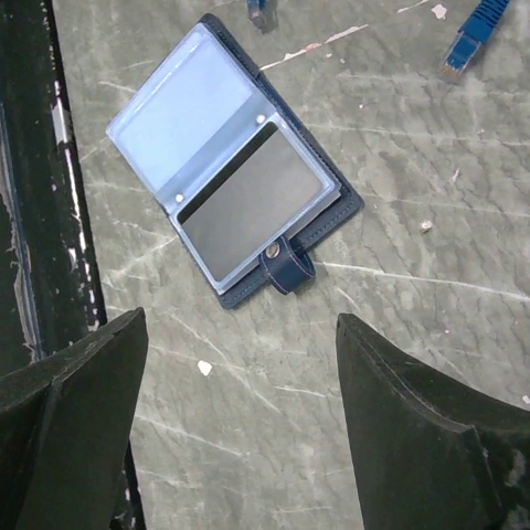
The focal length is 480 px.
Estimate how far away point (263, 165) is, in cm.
27.7
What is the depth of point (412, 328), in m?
0.255
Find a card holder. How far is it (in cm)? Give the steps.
Location: (246, 184)
Edges: (167, 216), (296, 117)
Size in pixels = √((296 − 167)² + (216 − 117)²) = 163 px
Physical size ≈ 10.1 cm
Distance = focal length × physical size ÷ size in pixels = 480 × 10.1 ÷ 163 = 29.7 cm
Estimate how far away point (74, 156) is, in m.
0.353
